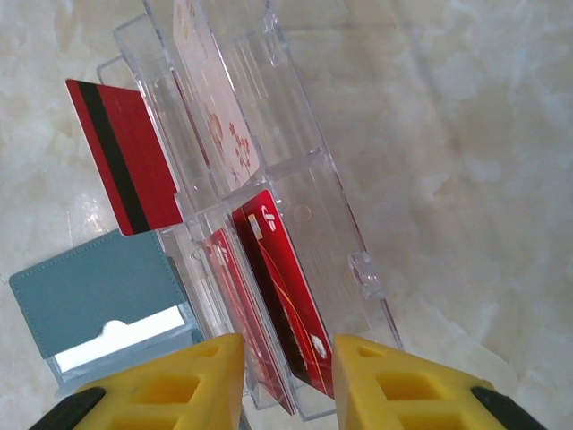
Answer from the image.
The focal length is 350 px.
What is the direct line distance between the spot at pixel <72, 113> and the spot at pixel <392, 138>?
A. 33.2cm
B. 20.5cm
B
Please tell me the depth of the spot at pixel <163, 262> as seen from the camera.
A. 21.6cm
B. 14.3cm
A
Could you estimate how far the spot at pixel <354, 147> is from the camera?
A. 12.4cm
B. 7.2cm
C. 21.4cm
C
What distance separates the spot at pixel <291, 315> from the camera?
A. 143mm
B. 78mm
A
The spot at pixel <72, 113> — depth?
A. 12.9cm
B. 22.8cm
B
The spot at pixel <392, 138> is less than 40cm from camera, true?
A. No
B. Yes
B
